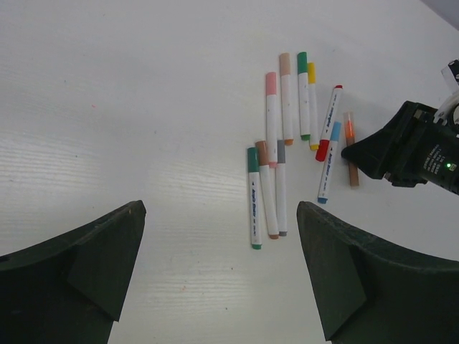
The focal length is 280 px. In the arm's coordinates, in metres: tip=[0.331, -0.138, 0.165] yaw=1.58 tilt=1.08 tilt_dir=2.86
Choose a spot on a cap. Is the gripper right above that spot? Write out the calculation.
Cap: at (252, 152)
Going straight down, the gripper lands at: (154, 208)
Gap right in the image ≈ 0.113 m
Gap up in the image ≈ 0.066 m
Image right, in the arm's axes = (cos(yaw), sin(yaw)) = (cos(1.58), sin(1.58)) = (-0.009, 1.000)
Image up, in the arm's axes = (-sin(yaw), cos(yaw)) = (-1.000, -0.009)
Move = gap right * image right + gap up * image up = 0.113 * (-0.009, 1.000) + 0.066 * (-1.000, -0.009) = (-0.067, 0.112) m
Target = tip + move = (0.331, -0.138) + (-0.067, 0.112) = (0.264, -0.026) m
Distance to move = sqrt((-0.067)^2 + 0.112^2) = 0.131 m
Lined up (within 0.02 m)? 0.131 >= 0.02, so no
